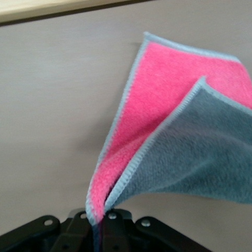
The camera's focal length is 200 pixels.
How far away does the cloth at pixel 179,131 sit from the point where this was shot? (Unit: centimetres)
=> 17.4
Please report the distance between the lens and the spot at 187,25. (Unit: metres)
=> 0.181
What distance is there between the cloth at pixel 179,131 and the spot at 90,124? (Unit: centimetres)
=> 8.2
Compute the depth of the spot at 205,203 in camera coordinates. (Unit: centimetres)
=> 20.6
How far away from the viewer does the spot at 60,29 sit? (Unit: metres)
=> 0.181
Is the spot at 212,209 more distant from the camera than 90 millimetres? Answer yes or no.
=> Yes.
